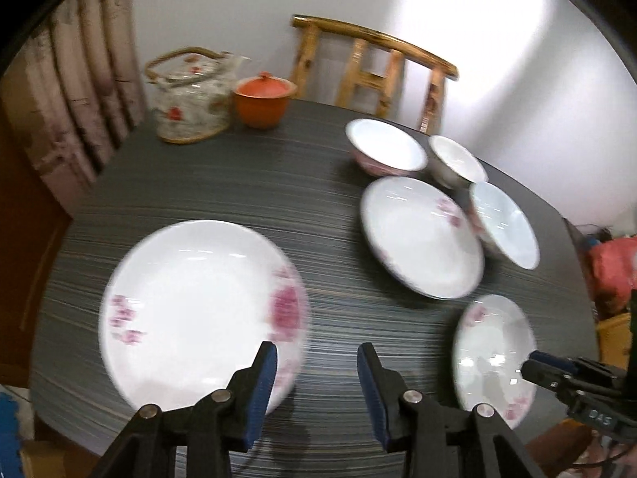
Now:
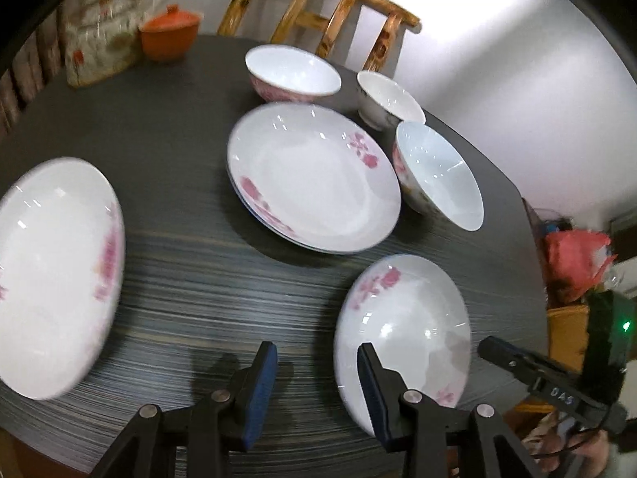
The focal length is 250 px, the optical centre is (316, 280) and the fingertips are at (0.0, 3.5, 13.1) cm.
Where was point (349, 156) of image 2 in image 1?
[440, 219]
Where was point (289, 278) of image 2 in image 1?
[411, 320]
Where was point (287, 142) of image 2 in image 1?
[396, 211]
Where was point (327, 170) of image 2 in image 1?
[426, 232]
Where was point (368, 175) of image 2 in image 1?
[455, 234]
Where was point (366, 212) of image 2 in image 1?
[458, 264]
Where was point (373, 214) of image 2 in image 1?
[463, 266]
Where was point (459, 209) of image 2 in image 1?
[519, 252]
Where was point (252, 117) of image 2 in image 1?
[371, 191]
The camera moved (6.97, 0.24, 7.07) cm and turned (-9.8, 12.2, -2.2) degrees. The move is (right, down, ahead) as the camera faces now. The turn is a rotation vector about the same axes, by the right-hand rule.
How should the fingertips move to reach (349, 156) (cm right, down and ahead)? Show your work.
Match in image 1: (440, 219)
Lens distortion: too large to triangulate
Estimated depth ≈ 24.8 cm
Right of the camera ≈ 3.7 cm
Down from the camera ≈ -13.6 cm
From the fingertips = (right, down, depth) − fingertips = (3.7, -13.6, 24.8) − (0.0, 3.5, 13.1) = (3.7, -17.1, 11.7) cm
Would the fingertips close on that exact spot? no
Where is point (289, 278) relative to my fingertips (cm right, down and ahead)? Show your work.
Match in image 1: (411, 320)
Lens distortion: too large to triangulate
Estimated depth ≈ 20.0 cm
Right of the camera = (x − centre x) × depth ÷ focal length = (289 − 316) × 20.0 ÷ 250 = -2.2 cm
Down from the camera = (y − centre y) × depth ÷ focal length = (278 − 280) × 20.0 ÷ 250 = -0.2 cm
From the fingertips = (right, down, depth) − fingertips = (-2.2, -0.2, 20.0) − (0.0, 3.5, 13.1) = (-2.2, -3.7, 6.9) cm
Would the fingertips close on that exact spot? no
